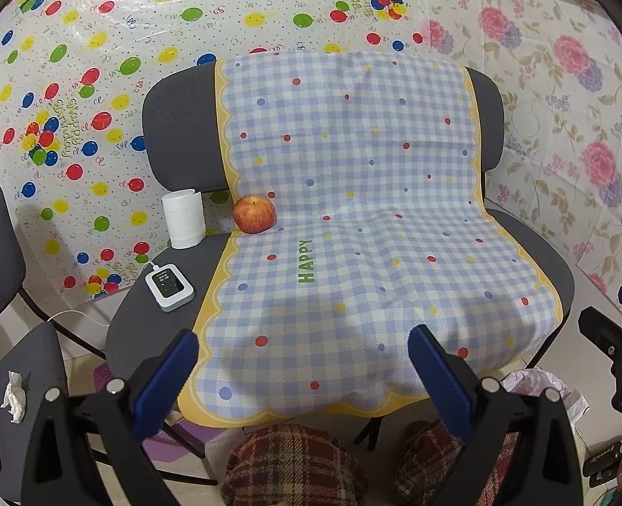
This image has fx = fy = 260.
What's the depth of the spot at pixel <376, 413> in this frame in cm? 26.9 cm
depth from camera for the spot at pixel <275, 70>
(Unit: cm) 41.2 cm
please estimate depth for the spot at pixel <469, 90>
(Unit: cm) 44.7 cm
